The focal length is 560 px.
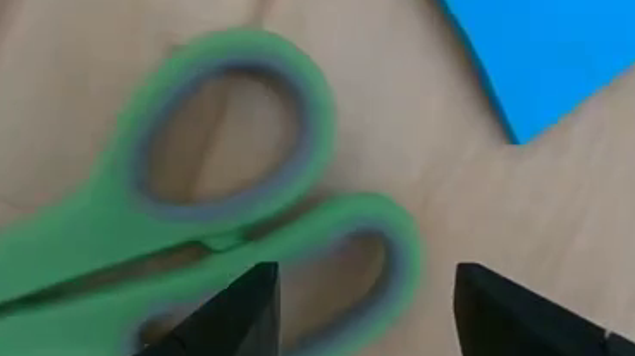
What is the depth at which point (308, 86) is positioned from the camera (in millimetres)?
114

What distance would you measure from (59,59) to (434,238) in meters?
0.093

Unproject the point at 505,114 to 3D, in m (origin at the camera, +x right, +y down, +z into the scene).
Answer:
(0.044, -0.015, 0.132)

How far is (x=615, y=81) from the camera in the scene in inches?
5.64

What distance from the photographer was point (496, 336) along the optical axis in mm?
85

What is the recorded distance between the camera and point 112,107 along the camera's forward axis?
0.116m

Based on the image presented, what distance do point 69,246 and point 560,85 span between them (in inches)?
4.56

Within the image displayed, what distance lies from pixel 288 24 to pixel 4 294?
80 millimetres

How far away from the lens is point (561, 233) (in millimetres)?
143

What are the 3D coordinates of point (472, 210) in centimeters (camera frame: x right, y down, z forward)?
(3.8, 0.8, 13.7)

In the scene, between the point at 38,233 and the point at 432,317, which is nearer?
the point at 38,233

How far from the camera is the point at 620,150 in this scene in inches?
5.71

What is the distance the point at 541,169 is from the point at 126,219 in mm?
100

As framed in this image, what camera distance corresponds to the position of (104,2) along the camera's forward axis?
0.377ft

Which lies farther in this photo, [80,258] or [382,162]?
[382,162]

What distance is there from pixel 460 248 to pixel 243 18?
2.94 inches

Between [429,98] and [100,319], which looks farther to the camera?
[429,98]

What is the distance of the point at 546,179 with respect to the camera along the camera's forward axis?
0.141m

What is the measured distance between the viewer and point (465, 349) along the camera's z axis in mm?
98

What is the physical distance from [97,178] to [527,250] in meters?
0.104

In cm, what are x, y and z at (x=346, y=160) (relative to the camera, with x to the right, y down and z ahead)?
(0.7, -0.4, 12.8)
